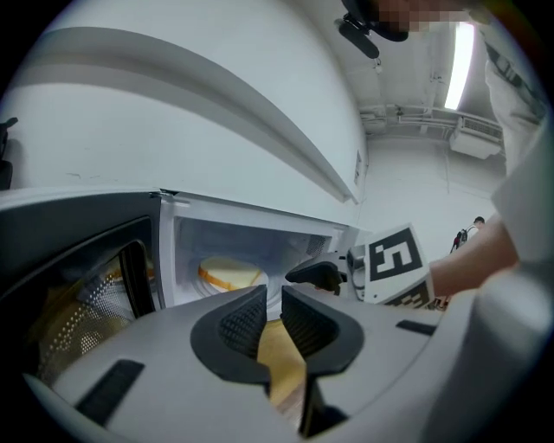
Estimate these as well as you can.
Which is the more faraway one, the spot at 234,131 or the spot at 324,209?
The spot at 324,209
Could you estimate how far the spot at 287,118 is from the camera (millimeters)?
~609 mm
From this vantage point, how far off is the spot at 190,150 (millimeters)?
~464 mm
